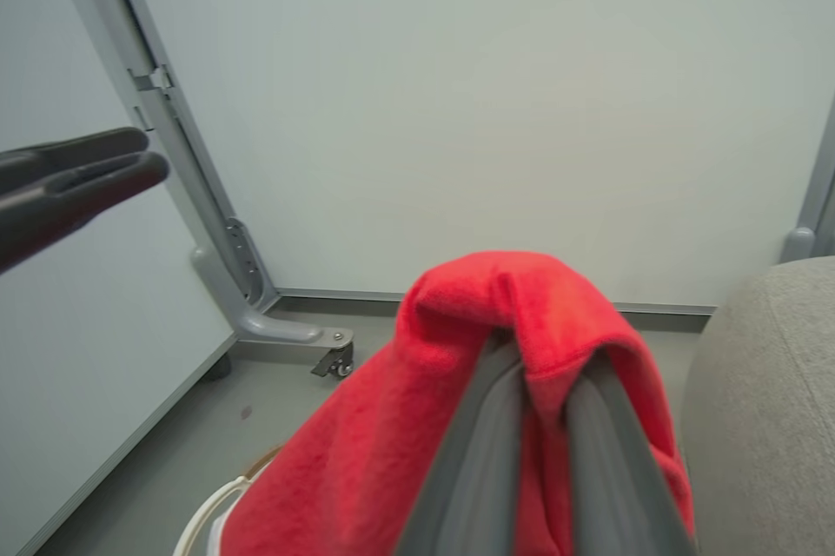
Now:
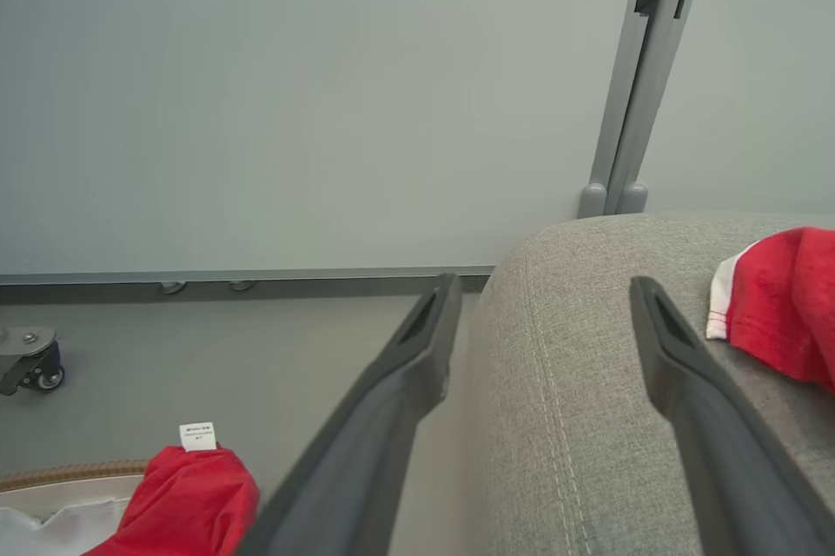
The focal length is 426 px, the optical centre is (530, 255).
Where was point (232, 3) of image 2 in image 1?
[505, 91]
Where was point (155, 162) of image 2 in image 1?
[432, 210]
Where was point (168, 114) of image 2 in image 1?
[448, 174]
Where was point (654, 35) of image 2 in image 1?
out of view
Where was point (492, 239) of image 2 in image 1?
[690, 280]
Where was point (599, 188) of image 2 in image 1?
[807, 232]
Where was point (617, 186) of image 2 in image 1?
[826, 230]
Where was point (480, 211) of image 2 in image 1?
[682, 253]
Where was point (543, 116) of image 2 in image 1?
[751, 166]
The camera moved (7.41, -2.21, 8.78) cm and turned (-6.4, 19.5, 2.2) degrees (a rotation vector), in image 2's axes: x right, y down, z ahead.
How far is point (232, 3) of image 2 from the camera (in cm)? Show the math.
Match in image 1: (505, 91)
Lens distortion: too large to triangulate
Estimated depth ≈ 42.0 cm
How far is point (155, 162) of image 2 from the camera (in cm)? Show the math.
Match in image 1: (432, 210)
Lens distortion: too large to triangulate
Estimated depth ≈ 50.5 cm
